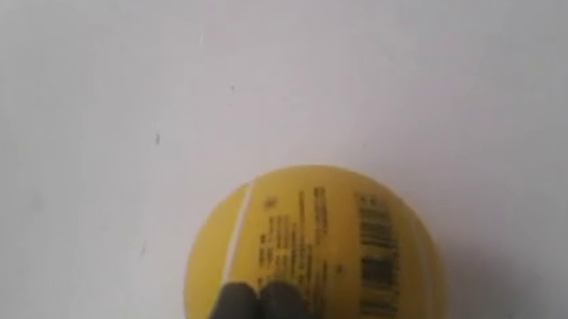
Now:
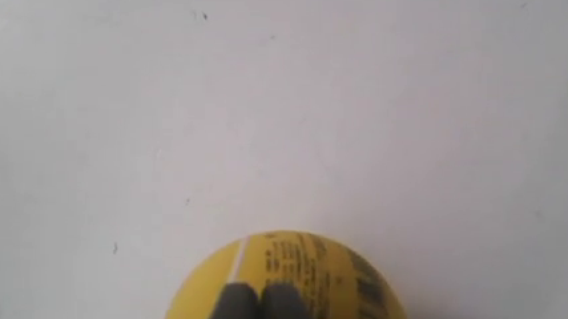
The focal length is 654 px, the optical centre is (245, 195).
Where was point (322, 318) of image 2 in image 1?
moved
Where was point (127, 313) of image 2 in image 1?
[161, 197]
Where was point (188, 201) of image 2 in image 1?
[224, 81]
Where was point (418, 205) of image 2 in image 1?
[473, 80]
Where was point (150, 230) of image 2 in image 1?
[185, 112]
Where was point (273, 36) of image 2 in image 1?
out of view
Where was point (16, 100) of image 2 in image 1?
out of view
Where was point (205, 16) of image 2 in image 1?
out of view
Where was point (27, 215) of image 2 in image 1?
[56, 99]
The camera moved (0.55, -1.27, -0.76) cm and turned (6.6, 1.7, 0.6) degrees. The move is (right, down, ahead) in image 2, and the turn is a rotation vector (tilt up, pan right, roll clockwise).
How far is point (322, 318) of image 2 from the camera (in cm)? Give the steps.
Match in image 1: it moved, so can't triangulate
Depth ≈ 12.4 cm
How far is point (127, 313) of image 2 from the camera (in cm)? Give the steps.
Match in image 1: (161, 197)
Lens distortion: small
Without the rotation = (161, 197) rotated by (-6.6, -1.7, -0.6) degrees = (141, 274)
Shift in y = 274 - 313 = -39 px
Pixels from centre = 274 - 195 = 79 px
Depth = (focal length * move down - pixels from centre * move ahead) / shift = (654 * (-1.27) - 79 * (-0.76)) / (-39) = (-830.58 - (-60.04)) / (-39) = -770.54 / (-39) = 19.8 cm
